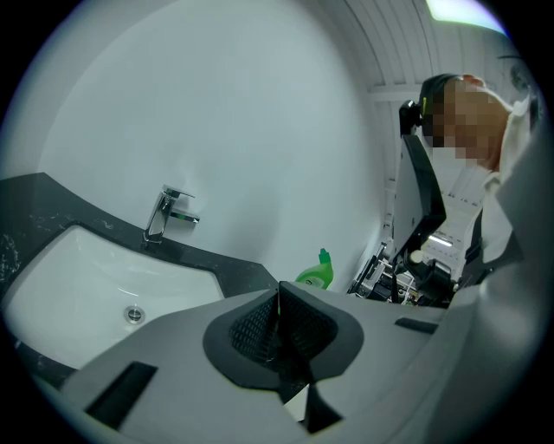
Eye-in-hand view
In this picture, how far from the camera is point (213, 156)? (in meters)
approx. 0.387 m
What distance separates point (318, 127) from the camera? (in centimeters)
approx. 62.4 cm
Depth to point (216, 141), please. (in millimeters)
approx. 375 mm
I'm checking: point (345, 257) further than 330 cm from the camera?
nope
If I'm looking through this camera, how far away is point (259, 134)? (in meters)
approx. 0.453 m
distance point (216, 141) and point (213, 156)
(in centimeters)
approx. 5.1 cm
